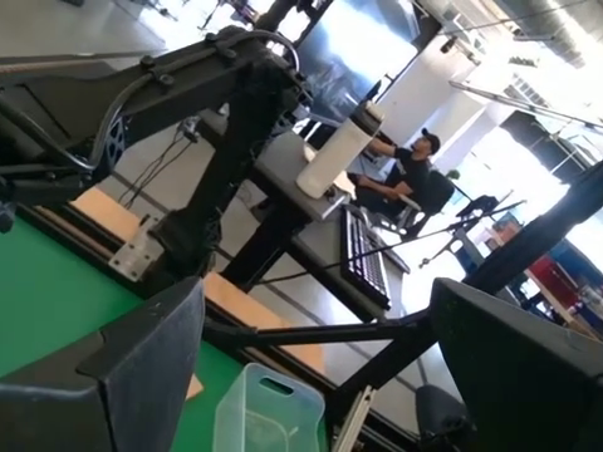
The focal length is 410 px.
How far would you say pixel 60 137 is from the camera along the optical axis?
0.26 m

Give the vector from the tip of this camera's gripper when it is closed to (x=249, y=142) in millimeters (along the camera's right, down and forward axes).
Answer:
(-65, -116, 357)

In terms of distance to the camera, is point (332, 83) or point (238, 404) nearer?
point (238, 404)

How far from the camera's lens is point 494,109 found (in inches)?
178.61

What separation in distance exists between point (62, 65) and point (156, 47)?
6.850ft

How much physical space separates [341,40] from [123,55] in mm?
3681

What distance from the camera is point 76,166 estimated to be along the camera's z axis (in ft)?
0.83

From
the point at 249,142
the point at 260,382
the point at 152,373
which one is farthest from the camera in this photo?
the point at 260,382

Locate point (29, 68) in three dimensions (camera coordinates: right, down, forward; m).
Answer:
(-1.779, -1.031, 2.553)

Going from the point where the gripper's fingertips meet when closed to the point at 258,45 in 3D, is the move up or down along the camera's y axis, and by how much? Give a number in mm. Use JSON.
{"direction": "up", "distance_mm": 190}

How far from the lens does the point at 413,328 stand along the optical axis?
0.61 metres

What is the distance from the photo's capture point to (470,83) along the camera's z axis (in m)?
4.59

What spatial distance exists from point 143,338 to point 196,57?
32.4 centimetres

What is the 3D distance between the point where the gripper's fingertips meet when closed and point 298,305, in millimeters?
2626

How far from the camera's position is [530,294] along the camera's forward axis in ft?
11.12

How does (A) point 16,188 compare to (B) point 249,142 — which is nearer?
(A) point 16,188

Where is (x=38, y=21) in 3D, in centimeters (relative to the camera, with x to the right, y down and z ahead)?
(-213.5, -165.7, 317.2)

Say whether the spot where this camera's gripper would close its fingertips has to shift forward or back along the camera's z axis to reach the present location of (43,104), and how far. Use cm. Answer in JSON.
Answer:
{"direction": "forward", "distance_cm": 15.4}

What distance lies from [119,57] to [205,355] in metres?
3.99

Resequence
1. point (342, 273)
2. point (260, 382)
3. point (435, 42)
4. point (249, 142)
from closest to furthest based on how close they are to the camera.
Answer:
point (249, 142), point (260, 382), point (342, 273), point (435, 42)

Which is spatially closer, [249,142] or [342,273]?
[249,142]

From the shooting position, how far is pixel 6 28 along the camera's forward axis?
108.69 inches

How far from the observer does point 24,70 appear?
2.45 metres

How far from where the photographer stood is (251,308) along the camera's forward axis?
77.7 cm

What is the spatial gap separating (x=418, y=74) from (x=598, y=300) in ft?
9.48

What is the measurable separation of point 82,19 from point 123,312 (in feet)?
14.25

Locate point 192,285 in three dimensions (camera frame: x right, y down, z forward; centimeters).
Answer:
(-2.6, 1.4, 9.7)
